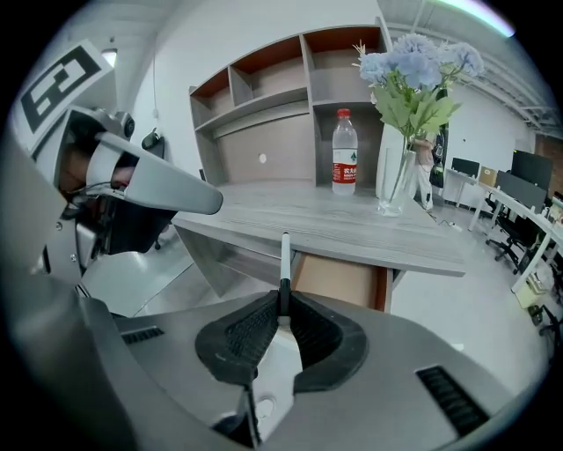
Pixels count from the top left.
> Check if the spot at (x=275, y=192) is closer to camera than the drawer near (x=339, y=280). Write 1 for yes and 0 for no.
0
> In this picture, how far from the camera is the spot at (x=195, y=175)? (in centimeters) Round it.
98cm
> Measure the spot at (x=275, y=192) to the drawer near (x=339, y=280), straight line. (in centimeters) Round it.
32cm
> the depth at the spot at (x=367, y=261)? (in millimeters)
150mm
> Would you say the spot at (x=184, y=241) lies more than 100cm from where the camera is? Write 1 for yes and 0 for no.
0
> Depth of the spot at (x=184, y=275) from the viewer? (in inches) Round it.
29in
